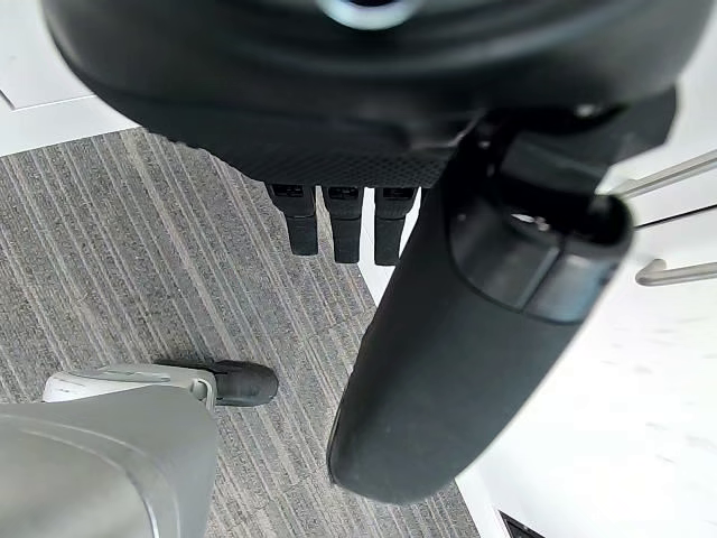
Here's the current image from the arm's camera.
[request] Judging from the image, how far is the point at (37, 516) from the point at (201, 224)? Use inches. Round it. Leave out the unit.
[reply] 21
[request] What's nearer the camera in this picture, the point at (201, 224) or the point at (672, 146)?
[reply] point at (672, 146)
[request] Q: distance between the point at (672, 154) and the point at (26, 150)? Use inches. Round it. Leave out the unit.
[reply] 30
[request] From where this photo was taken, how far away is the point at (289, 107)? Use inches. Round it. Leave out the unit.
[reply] 2
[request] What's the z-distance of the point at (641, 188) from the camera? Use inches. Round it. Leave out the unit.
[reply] 8
